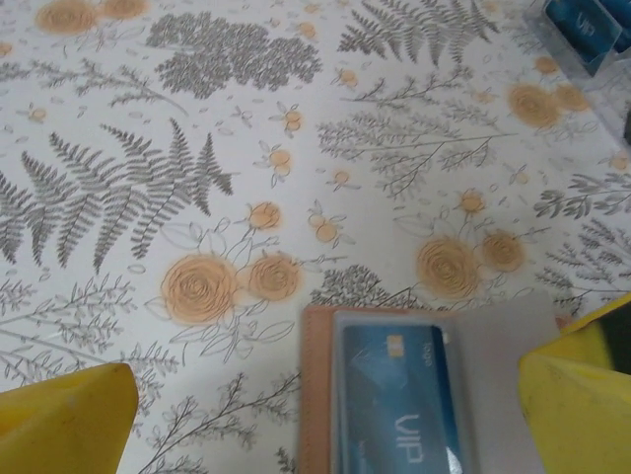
Of the wallet at column 314, row 396 and the surface at column 516, row 244, nearest the camera position is the wallet at column 314, row 396.
The surface at column 347, row 421 has a depth from the camera of 7 in.
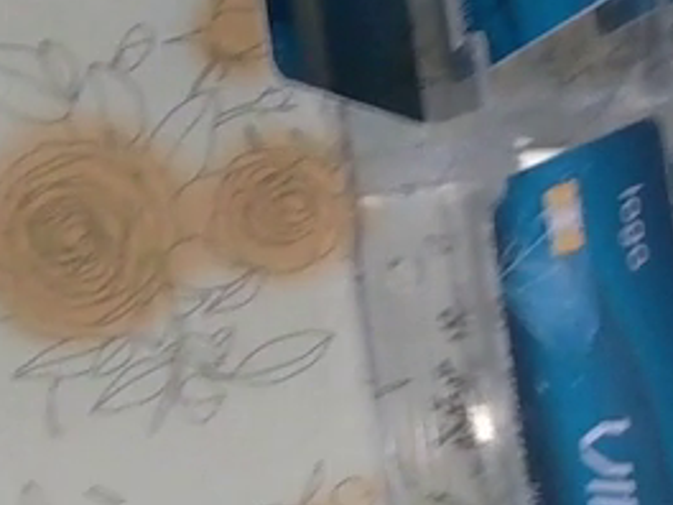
Of the surface at column 8, row 350 and the surface at column 600, row 3, nearest the camera position is the surface at column 600, row 3.
The surface at column 52, row 238 has a depth from the camera of 9 in.
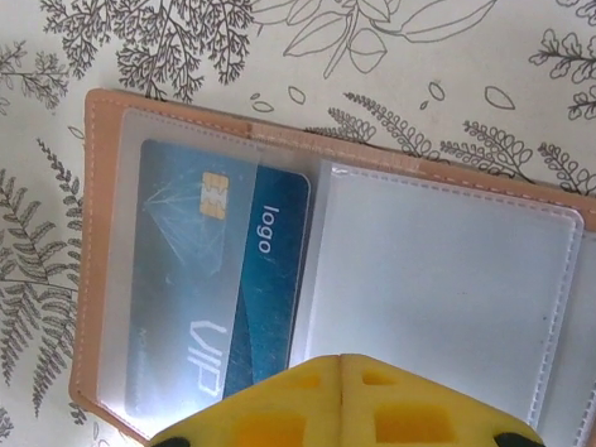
Of the surface at column 495, row 121 and the surface at column 75, row 160, nearest the camera position is the surface at column 495, row 121.
The surface at column 111, row 339 has a depth from the camera of 7 in.
